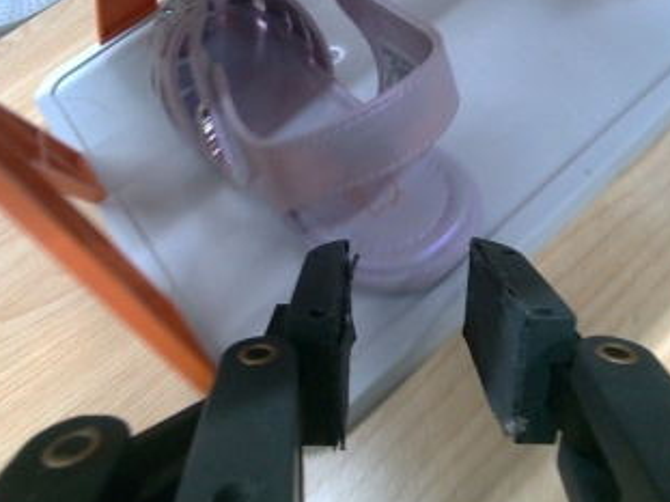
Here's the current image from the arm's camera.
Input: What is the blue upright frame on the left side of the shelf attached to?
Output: The frame on the left is orange, not blue, and it is attached to the pale shelf.
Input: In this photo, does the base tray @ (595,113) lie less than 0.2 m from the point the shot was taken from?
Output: yes
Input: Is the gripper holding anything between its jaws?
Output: No, they're empty.
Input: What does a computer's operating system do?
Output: It manages the computer's hardware and lets other programs run on it.
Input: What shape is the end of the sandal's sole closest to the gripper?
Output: It is rounded, like a smooth curve.
